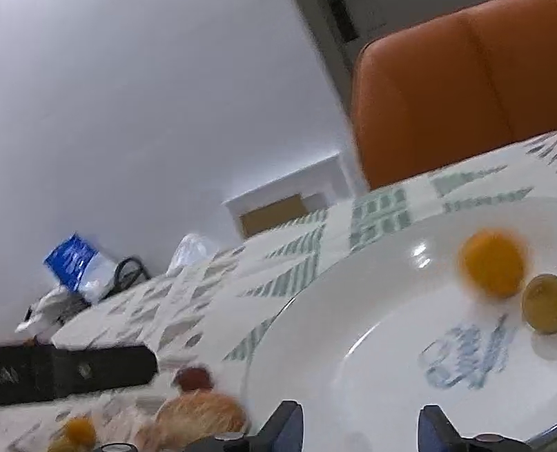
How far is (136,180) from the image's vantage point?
6.538ft

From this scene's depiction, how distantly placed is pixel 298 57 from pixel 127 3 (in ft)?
2.244

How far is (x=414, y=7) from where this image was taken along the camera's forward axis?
154.4cm

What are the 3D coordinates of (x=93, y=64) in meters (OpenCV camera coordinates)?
(-0.727, -0.634, 1.848)

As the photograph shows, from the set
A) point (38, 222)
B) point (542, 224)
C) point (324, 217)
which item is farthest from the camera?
point (38, 222)

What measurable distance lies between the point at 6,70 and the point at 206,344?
6.715 ft

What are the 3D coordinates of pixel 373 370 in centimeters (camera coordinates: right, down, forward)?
(5.0, 7.7, 26.4)

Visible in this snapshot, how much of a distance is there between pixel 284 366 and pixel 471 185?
0.265 metres

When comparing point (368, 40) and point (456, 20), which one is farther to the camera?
point (368, 40)

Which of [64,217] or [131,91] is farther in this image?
[64,217]

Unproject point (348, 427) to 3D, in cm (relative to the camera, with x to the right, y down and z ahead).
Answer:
(3.2, 9.5, 23.0)

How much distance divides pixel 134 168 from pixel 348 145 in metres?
0.830

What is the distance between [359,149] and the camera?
721 millimetres

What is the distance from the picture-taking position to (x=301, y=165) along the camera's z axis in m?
1.830

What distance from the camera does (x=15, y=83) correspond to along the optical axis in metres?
1.938

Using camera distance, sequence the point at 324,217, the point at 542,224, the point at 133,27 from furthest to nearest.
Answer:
the point at 133,27
the point at 324,217
the point at 542,224

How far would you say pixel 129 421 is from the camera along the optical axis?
0.328m

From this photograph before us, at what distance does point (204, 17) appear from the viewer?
1706 millimetres

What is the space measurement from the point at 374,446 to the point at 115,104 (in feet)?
6.229

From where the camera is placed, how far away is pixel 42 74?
190.1cm

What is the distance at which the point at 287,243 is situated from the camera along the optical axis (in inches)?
20.94

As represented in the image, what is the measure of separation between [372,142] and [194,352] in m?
0.436

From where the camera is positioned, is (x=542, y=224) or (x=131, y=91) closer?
(x=542, y=224)
